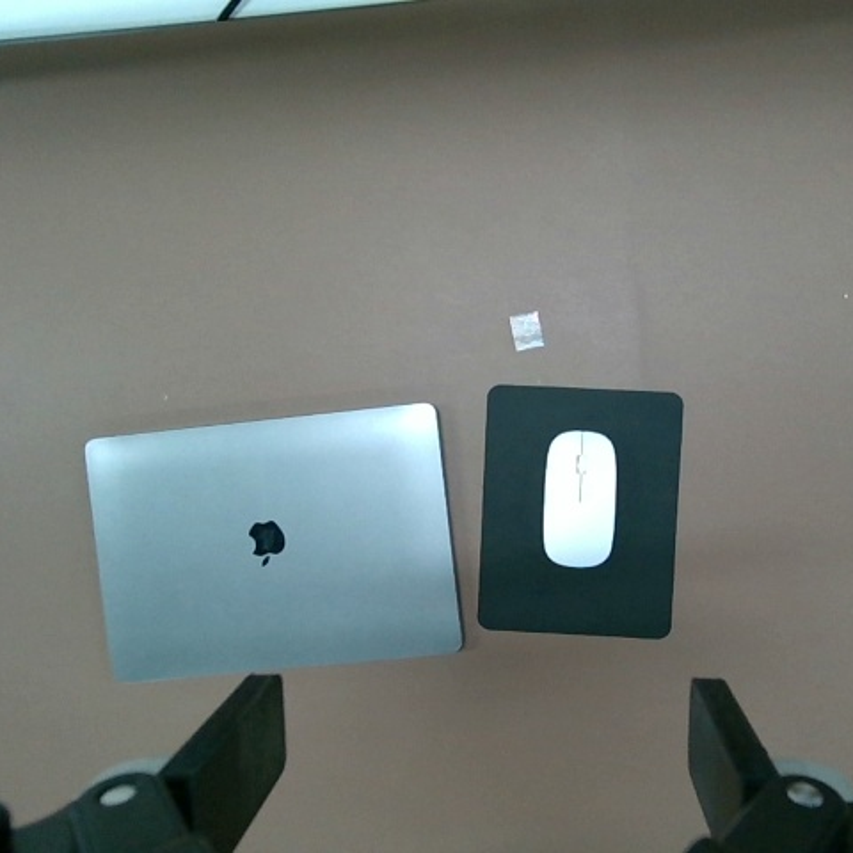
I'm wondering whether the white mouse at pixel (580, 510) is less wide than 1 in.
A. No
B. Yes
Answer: A. No
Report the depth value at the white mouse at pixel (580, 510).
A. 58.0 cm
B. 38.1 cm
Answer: A. 58.0 cm
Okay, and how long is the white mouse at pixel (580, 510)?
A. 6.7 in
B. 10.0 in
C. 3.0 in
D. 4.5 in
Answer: D. 4.5 in
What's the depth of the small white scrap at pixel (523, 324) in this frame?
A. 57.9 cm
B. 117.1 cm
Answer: A. 57.9 cm
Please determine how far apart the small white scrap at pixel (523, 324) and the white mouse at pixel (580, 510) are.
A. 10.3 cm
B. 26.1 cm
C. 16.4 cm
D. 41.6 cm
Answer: C. 16.4 cm
